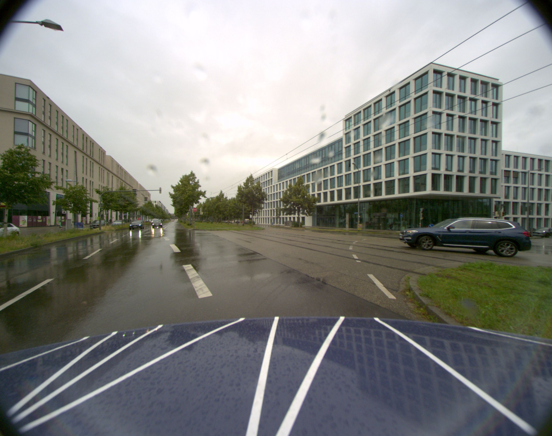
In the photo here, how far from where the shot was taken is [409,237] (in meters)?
10.5

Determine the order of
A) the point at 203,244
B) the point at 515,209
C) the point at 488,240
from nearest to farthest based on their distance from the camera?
the point at 488,240, the point at 203,244, the point at 515,209

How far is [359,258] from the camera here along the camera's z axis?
789 centimetres

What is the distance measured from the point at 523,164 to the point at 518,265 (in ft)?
204

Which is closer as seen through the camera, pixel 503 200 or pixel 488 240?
pixel 488 240

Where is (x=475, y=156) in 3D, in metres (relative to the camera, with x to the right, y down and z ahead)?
(34.71, -11.15, 33.88)

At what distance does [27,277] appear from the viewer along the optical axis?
5.56 m

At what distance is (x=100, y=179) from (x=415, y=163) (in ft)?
285

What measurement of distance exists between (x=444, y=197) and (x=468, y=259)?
36.2m

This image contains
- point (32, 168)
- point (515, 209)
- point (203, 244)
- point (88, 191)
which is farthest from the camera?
point (515, 209)

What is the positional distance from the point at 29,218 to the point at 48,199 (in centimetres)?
3343

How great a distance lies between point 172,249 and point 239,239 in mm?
5187

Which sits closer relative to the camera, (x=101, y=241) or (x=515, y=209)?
(x=101, y=241)

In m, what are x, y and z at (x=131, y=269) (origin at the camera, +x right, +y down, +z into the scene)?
(-4.81, 1.62, 6.40)

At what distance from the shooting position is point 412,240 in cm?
1016

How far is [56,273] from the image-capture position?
595 centimetres

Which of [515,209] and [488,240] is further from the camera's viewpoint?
[515,209]

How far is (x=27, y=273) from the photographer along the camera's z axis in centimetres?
606

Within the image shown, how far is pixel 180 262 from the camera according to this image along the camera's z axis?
731 centimetres

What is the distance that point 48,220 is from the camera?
38.0m

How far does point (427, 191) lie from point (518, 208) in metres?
31.3

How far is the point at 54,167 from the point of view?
39518 mm

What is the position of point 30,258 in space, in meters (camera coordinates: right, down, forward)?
(-12.85, 1.98, 10.09)
